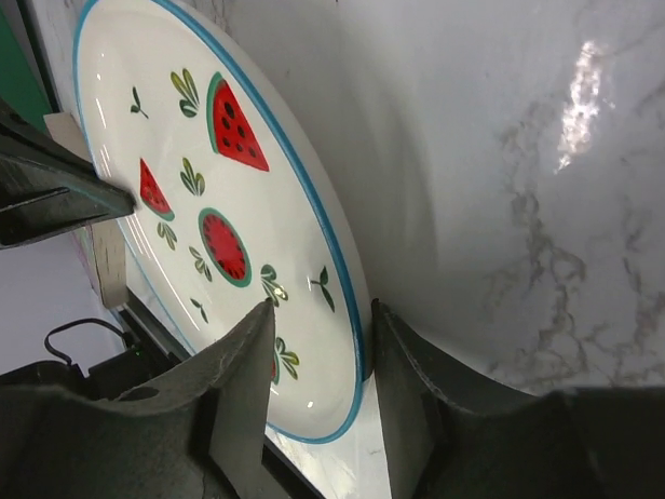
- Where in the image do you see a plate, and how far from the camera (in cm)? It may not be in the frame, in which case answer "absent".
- (276, 210), 15.4 cm
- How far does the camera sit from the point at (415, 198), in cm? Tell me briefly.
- About 12.3 cm from the camera.
